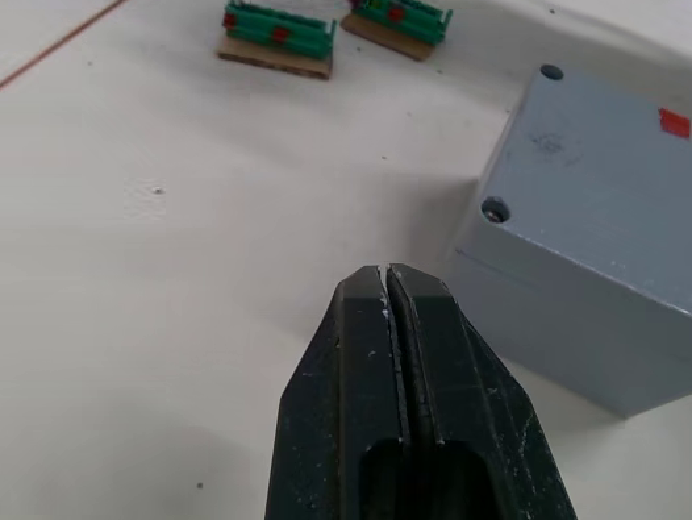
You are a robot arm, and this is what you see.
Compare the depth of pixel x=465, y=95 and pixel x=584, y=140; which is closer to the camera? Pixel x=584, y=140
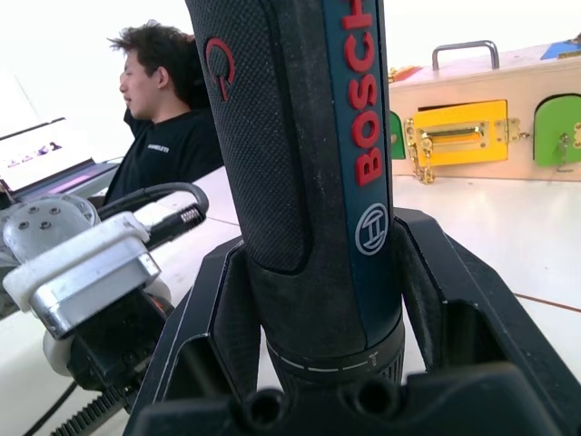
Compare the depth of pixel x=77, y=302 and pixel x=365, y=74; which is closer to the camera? Pixel x=365, y=74
